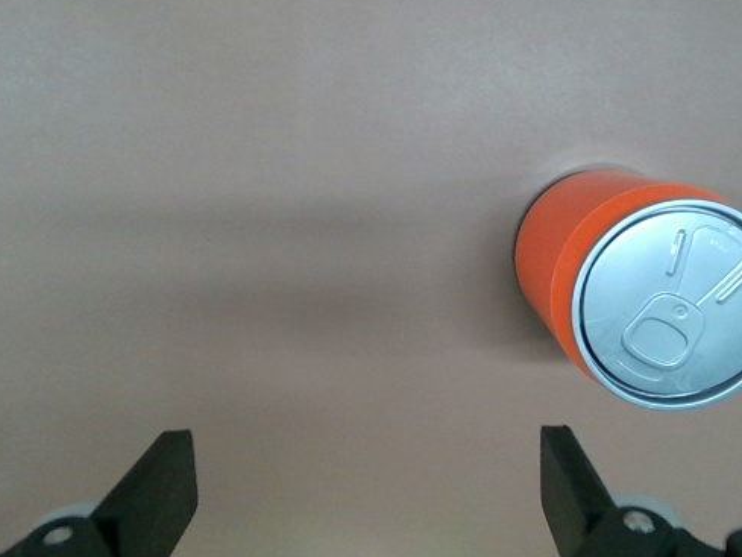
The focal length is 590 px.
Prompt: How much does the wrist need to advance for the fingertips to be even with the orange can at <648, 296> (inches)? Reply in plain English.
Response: Along the tool axis, the orange can at <648, 296> sits beyond the tool tip by 11.0 inches.

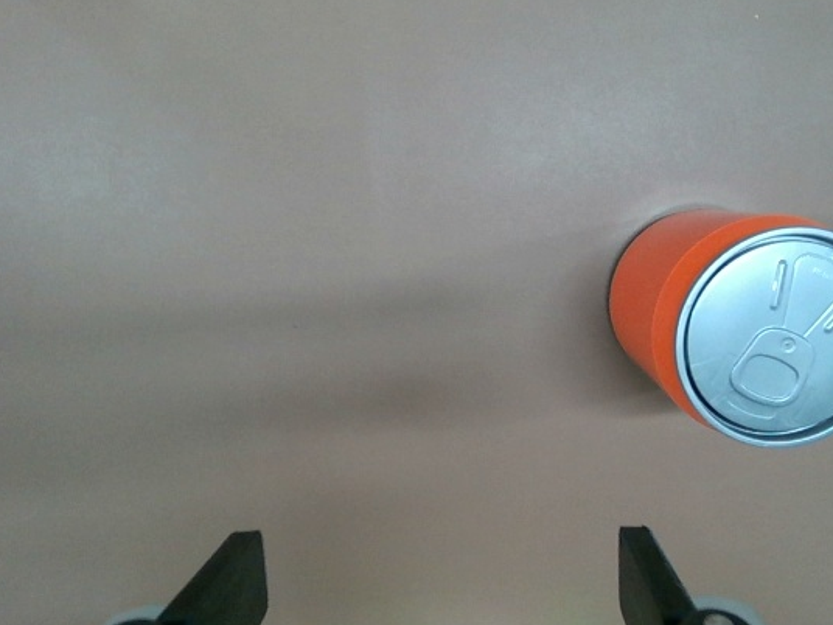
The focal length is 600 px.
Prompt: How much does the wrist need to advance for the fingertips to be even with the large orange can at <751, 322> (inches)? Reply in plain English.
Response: Along the tool axis, the large orange can at <751, 322> sits beyond the tool tip by 11.0 inches.

